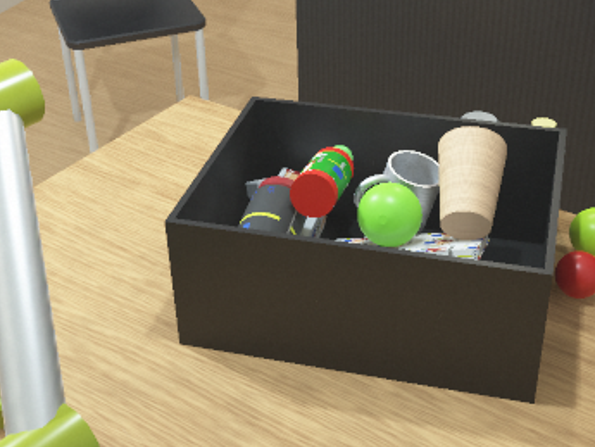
**Question:** The bottle @ 323,182 — depth?
1) 19 centimeters
2) 60 centimeters
3) 34 centimeters
4) 107 centimeters
**Answer:** 4) 107 centimeters

**Question:** What distance is there between the cup @ 469,180 and the bottle @ 323,182?
1) 8 centimeters
2) 16 centimeters
3) 33 centimeters
**Answer:** 2) 16 centimeters

**Question:** How far into the scene is the ball @ 578,275, counting from the camera?
1) 113 centimeters
2) 78 centimeters
3) 163 centimeters
4) 54 centimeters
**Answer:** 1) 113 centimeters

**Question:** Calculate the distance from the spot at pixel 181,321 to the ball @ 578,275.
1) 46 centimeters
2) 23 centimeters
**Answer:** 1) 46 centimeters

**Question:** The spot at pixel 285,195 is how far from the camera?
1) 183 centimeters
2) 303 centimeters
3) 67 centimeters
4) 111 centimeters
**Answer:** 4) 111 centimeters

**Question:** From the viewpoint of this shot, is the spot at pixel 257,352 under 200 centimeters away?
1) Yes
2) No
**Answer:** 1) Yes

